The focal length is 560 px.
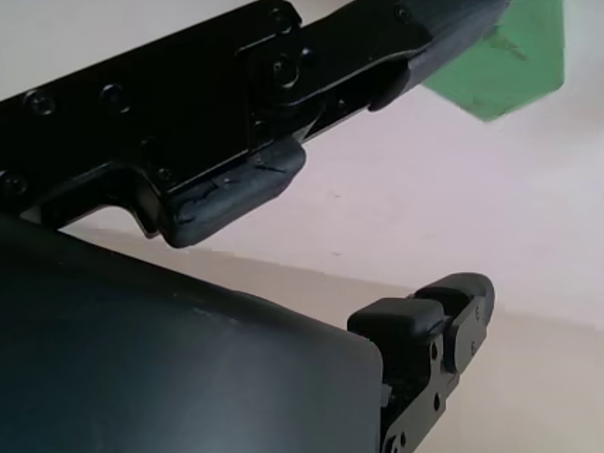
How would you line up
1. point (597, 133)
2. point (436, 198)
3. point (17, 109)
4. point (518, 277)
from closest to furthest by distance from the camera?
point (17, 109) < point (597, 133) < point (436, 198) < point (518, 277)

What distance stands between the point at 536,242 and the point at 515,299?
16.3 cm

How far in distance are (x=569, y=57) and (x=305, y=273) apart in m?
0.450

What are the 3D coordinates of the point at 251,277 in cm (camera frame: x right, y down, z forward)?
(-5.9, 6.0, 67.4)

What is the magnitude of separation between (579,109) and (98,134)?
1.017 feet

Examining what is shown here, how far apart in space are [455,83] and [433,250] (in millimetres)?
326

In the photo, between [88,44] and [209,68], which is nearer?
[209,68]

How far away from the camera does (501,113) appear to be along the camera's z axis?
10.13 inches

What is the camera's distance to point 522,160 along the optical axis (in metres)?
0.377

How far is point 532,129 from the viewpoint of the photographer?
1.122 feet

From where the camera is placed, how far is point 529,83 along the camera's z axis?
23.4cm

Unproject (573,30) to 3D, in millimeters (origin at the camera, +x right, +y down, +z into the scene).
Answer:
(134, -97, 262)

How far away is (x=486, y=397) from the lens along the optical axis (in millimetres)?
647

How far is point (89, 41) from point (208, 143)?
29.4 cm

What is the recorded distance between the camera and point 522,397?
0.652 meters

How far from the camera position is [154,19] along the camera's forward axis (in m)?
0.310

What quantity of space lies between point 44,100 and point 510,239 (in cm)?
47.3

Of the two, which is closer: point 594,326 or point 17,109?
point 17,109

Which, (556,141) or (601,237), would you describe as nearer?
(556,141)

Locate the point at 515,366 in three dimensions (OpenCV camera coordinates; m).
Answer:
(0.258, 0.169, 0.660)

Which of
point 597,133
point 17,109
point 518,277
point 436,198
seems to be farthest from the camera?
point 518,277

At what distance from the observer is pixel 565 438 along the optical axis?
0.648 m

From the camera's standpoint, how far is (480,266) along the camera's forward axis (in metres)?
0.559
